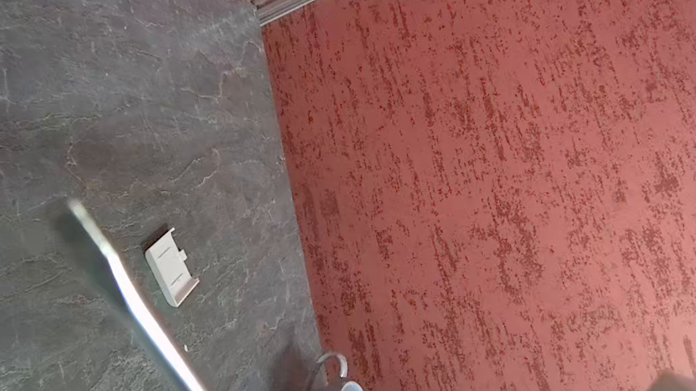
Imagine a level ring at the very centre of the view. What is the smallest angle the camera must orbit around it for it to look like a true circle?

About 71°

